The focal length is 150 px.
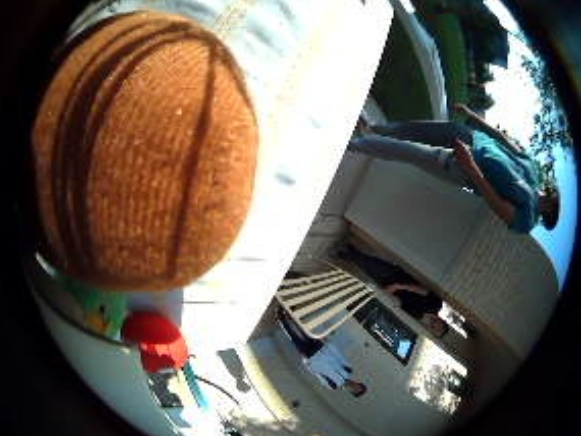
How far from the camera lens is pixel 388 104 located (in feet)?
3.72

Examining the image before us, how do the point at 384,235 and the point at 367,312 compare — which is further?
the point at 367,312

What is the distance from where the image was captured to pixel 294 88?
0.286 ft

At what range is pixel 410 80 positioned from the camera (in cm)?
108.9

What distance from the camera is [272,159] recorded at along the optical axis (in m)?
0.11

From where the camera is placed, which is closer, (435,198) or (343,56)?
(343,56)

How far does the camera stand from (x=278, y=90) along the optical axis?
0.08 meters

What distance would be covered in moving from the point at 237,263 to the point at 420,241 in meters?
1.44

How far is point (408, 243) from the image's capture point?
3.653 feet

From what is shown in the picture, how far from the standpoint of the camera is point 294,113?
0.323ft

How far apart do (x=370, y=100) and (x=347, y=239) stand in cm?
166.1

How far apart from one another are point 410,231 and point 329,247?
3.081ft

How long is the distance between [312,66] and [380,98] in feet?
5.32

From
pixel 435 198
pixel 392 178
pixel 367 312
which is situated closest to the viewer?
pixel 435 198

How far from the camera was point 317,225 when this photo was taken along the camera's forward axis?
4.757 ft

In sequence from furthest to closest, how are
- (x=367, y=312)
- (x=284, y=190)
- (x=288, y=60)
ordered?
(x=367, y=312)
(x=284, y=190)
(x=288, y=60)

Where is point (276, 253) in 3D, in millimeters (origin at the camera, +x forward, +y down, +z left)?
(174, 40, 16)

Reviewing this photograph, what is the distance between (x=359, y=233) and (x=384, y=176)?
26.48 inches

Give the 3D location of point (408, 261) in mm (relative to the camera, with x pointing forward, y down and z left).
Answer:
(1097, 415, -996)

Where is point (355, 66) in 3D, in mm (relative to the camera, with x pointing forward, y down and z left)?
(97, -147, -66)

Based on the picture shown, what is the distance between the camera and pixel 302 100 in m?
0.10

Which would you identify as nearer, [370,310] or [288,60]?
[288,60]

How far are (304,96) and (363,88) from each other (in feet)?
0.28
